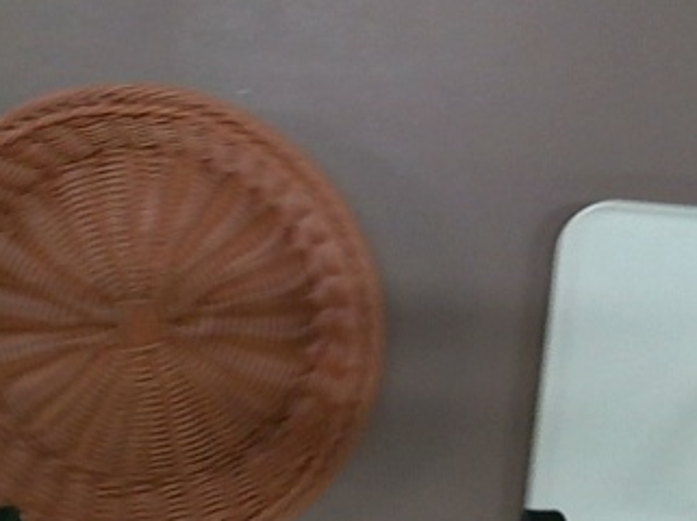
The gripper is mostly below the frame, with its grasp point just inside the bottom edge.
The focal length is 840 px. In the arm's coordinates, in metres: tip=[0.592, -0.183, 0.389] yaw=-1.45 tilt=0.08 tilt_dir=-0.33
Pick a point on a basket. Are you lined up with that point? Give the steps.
Basket: at (133, 302)
Where the gripper would land: (298, 275)
Offset right in the picture ≈ -0.105 m
Offset up in the picture ≈ -0.016 m
Picture right, in the arm's axes = (cos(yaw), sin(yaw)) = (cos(-1.45), sin(-1.45)) = (0.121, -0.993)
Picture up, in the arm's axes = (-sin(yaw), cos(yaw)) = (0.993, 0.121)
Move = offset right × picture right + offset up × picture up = -0.105 × (0.121, -0.993) + (-0.016) × (0.993, 0.121) = (-0.029, 0.102) m
Target = tip + move = (0.592, -0.183) + (-0.029, 0.102) = (0.563, -0.081) m
Distance to move = √((-0.029)² + 0.102²) = 0.106 m
Lined up (within 0.02 m)? 0.106 ≥ 0.02, so no
